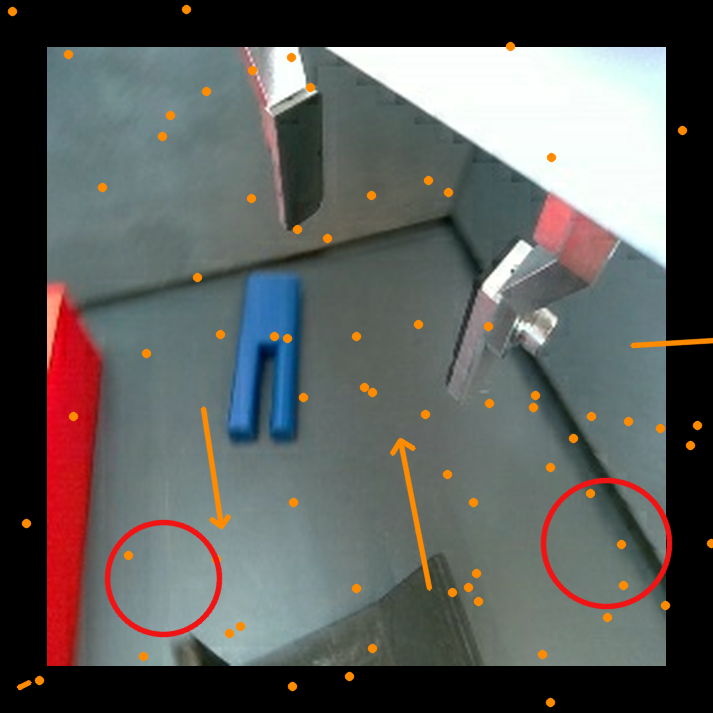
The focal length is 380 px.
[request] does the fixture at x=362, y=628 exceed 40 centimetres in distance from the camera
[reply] No
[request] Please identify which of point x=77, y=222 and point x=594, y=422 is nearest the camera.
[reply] Point x=594, y=422
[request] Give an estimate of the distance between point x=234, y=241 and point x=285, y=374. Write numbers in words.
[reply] Ten centimetres
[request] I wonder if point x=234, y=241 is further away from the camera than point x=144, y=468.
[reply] Yes
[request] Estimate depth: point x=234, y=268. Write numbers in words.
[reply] Thirty centimetres
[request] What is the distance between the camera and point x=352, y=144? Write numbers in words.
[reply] Thirty-one centimetres
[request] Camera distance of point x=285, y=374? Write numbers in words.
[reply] Twenty-four centimetres
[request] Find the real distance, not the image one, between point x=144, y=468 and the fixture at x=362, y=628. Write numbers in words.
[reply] Fourteen centimetres
